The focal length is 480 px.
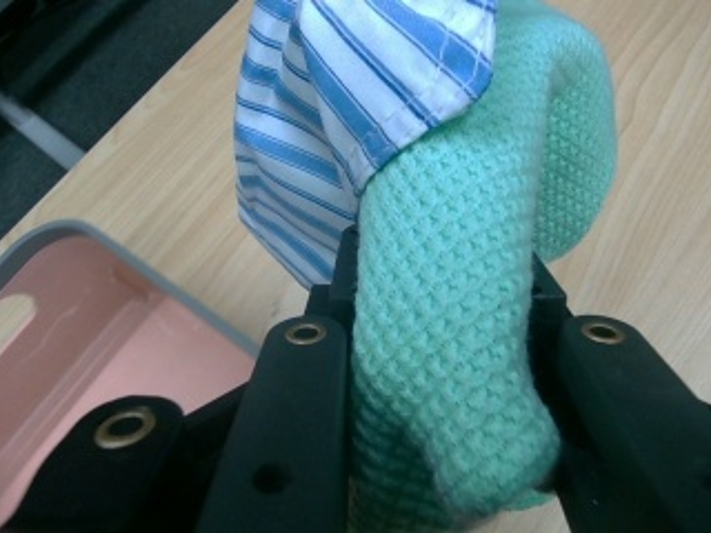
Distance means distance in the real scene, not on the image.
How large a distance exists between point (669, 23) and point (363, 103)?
37.9 centimetres

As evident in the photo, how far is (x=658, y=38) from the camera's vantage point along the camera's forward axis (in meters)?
0.34

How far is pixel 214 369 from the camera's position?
0.32 meters

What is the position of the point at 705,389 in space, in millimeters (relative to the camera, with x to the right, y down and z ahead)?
(185, 65, 239)

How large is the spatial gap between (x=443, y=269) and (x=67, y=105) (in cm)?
170.7

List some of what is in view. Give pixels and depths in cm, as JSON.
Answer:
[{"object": "grey-rimmed pink tray", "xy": [45, 356], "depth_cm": 32.2}, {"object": "mint-green knitted cloth", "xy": [456, 323], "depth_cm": 7.2}, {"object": "blue-and-white striped cloth", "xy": [345, 101], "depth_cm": 8.5}]

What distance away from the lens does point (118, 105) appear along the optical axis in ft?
4.67

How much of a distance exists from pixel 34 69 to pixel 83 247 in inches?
64.38

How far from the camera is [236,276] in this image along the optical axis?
0.34 metres

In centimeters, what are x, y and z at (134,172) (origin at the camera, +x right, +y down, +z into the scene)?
(-18.1, -7.8, 41.2)

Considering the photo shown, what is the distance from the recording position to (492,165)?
7.8cm

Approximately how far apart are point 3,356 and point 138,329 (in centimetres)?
7.4

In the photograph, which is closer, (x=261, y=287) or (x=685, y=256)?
(x=685, y=256)

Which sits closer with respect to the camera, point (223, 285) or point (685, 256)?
point (685, 256)

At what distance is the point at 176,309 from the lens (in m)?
0.34

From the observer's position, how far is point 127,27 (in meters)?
1.56

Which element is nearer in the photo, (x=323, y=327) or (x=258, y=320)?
(x=323, y=327)

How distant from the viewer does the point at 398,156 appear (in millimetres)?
82
